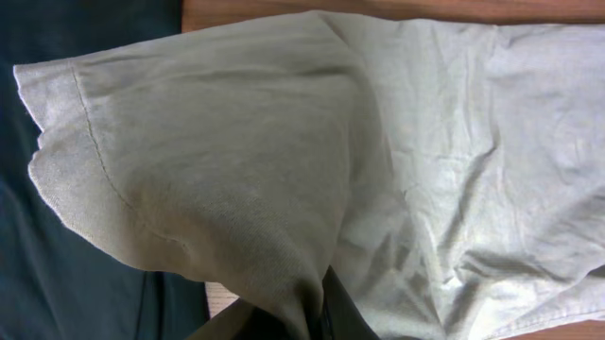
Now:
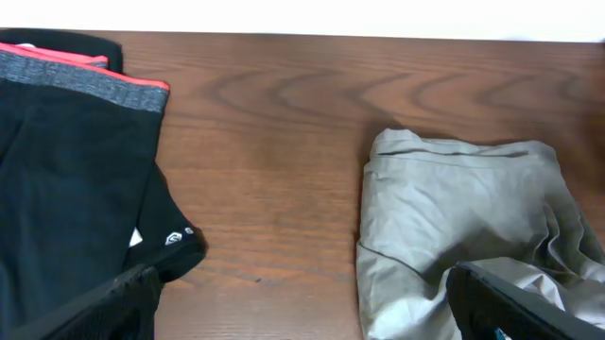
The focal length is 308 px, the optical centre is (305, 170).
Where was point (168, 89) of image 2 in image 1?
out of view
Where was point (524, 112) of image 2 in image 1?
out of view
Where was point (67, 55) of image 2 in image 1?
out of view
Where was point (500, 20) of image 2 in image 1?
out of view
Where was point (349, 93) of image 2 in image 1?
out of view
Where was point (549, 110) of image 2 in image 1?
out of view
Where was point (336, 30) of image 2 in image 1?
out of view
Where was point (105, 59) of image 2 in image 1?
out of view
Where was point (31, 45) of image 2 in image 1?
out of view
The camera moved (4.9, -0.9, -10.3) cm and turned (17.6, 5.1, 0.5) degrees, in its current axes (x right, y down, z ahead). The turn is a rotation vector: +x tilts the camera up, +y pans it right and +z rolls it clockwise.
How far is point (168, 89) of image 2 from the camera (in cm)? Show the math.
Same point in image 1: out of view, so can't triangulate
Depth ≈ 41.1 cm
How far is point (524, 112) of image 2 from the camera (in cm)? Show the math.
Same point in image 1: out of view, so can't triangulate
Depth ≈ 45.4 cm
